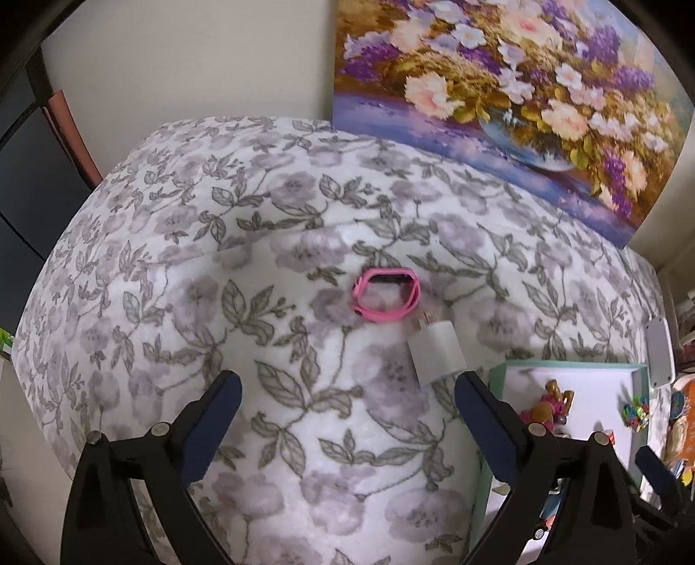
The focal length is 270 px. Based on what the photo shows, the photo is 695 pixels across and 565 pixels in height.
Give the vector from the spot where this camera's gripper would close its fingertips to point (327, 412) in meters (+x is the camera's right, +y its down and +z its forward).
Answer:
(-0.015, 0.058, 0.074)

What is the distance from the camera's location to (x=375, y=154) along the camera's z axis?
34.6 cm

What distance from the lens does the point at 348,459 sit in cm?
18.8

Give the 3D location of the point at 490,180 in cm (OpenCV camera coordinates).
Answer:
(21.7, -17.9, 33.2)

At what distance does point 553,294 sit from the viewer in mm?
251

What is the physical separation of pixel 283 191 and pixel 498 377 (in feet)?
1.03

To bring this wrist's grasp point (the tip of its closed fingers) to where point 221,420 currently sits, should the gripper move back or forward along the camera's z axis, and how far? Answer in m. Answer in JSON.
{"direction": "back", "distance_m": 0.044}

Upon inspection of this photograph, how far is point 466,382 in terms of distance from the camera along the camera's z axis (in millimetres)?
99

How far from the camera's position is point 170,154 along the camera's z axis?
0.38 m

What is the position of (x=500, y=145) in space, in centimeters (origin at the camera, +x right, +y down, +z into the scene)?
(22.7, -22.5, 29.8)

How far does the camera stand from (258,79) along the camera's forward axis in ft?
1.18

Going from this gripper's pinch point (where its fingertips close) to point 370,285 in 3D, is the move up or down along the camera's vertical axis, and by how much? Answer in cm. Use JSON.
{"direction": "up", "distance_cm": 4.7}

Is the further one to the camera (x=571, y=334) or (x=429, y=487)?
(x=571, y=334)

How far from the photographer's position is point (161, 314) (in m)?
0.24

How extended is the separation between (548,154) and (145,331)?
1.888 feet

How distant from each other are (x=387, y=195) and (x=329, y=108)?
0.780ft

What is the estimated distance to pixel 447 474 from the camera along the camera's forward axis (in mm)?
179

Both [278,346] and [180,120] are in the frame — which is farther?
[180,120]

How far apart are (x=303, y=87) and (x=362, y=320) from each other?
42.2 cm

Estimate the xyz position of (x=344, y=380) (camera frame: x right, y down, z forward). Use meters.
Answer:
(-0.001, 0.069, 0.216)

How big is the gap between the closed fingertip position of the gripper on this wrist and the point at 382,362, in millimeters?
100

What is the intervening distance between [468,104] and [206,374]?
457 millimetres

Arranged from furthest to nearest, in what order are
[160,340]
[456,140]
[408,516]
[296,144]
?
[296,144] → [456,140] → [160,340] → [408,516]

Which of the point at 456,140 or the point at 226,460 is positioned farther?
the point at 456,140

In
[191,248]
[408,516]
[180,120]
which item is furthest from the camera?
[180,120]

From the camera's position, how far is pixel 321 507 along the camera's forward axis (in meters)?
0.17

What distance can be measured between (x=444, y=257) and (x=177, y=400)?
30.5 centimetres
